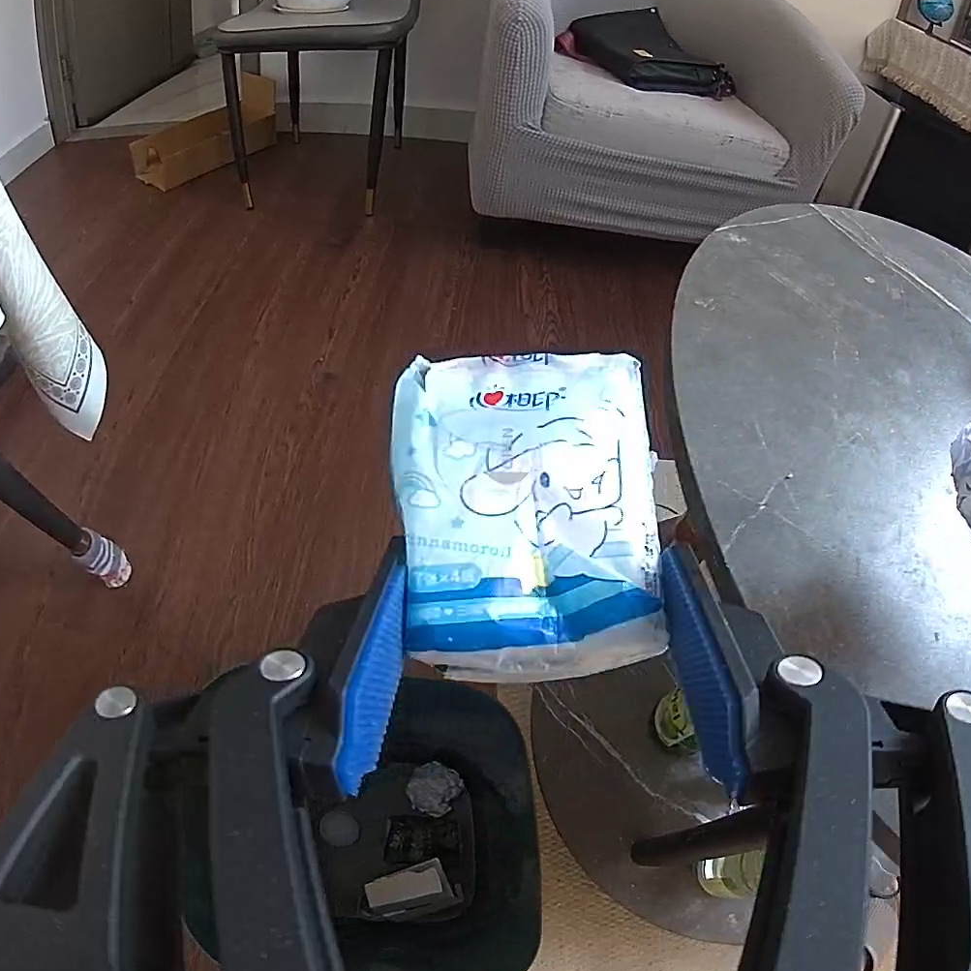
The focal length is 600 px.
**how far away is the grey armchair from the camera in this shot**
96.9 cm

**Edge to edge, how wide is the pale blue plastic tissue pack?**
5.0 cm

